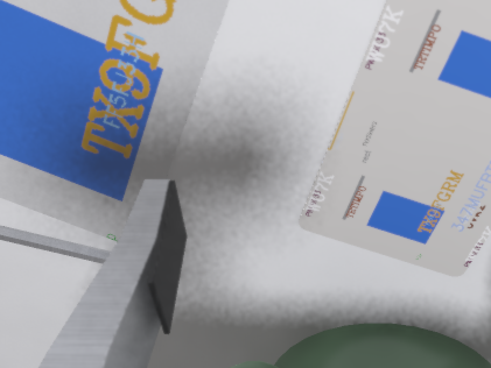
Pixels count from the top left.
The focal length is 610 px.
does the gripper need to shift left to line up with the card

No

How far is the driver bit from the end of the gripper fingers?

About 11.2 centimeters

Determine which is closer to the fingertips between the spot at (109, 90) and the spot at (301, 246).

The spot at (301, 246)

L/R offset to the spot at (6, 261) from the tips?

12.0 centimeters left

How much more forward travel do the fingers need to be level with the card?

About 2.6 centimeters

